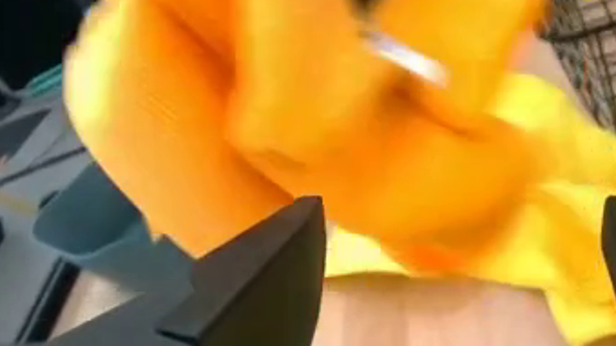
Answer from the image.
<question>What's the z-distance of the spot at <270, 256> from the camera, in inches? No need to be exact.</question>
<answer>3 inches.</answer>
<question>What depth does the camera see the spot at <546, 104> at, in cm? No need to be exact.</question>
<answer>Its depth is about 40 centimeters.</answer>
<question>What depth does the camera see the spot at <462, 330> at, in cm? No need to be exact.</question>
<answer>Close to 36 centimeters.</answer>
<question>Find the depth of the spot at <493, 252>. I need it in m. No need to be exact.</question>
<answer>Roughly 0.38 meters.</answer>
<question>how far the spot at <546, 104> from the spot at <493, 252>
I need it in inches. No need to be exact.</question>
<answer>About 4 inches.</answer>
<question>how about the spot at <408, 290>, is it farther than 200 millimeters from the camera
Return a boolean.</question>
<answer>true</answer>
